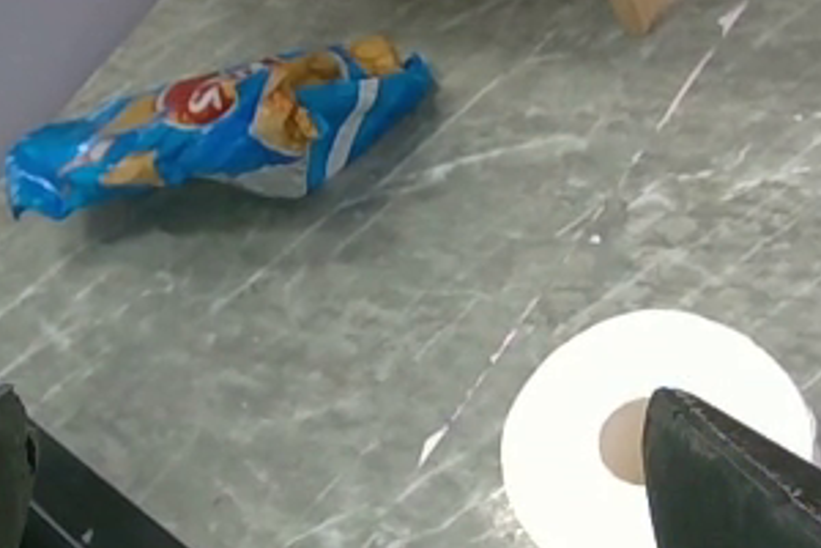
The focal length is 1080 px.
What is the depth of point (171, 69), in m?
0.86
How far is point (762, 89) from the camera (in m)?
0.58
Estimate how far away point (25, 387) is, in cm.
71.8
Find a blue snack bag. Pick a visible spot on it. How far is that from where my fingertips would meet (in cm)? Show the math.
Where the fingertips would meet: pixel (333, 417), depth ≈ 14.9 cm
Blue snack bag: pixel (275, 124), depth ≈ 58.5 cm
Ahead = object depth - fingertip depth = 58.5 - 14.9 = 43.6 cm
Right of the fingertips ≈ -4.7 cm
Down from the fingertips ≈ -10.4 cm
Straight-line distance = sqrt(ahead^2 + right^2 + down^2) = sqrt(43.6^2 + (-4.7)^2 + (-10.4)^2) = 45.1 cm
